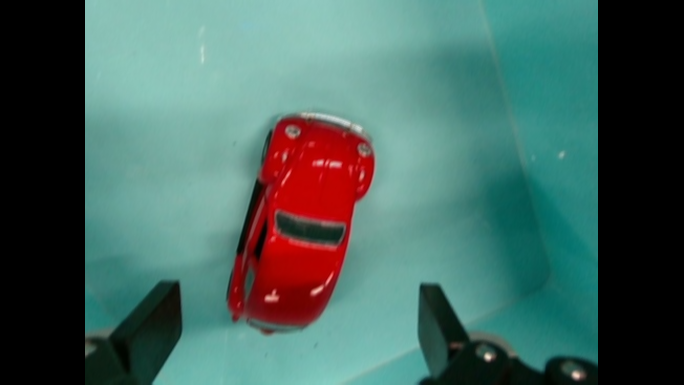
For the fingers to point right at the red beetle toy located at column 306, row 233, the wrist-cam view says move up.
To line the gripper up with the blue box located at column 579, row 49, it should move 9.9 cm right and 9.5 cm up.
